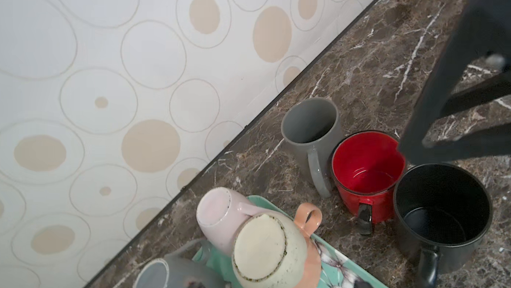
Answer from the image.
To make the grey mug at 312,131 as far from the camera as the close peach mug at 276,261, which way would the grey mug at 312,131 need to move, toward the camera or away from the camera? Toward the camera
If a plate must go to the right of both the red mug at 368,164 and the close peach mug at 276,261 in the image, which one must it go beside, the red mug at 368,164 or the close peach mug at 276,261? The red mug
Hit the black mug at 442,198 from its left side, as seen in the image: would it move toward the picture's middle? No
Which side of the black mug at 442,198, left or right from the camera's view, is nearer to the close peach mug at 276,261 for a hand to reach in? Left
